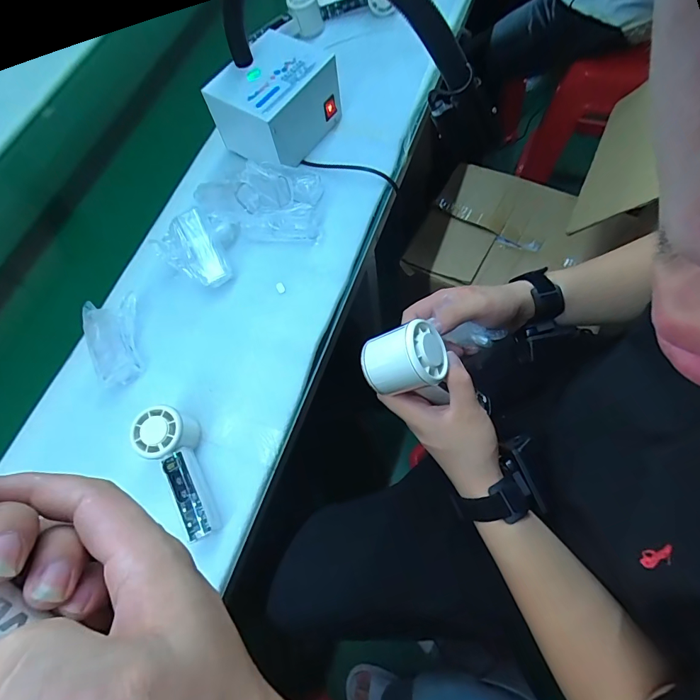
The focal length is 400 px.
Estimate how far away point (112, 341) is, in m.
0.52
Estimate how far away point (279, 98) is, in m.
0.56
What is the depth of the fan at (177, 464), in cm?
44.7
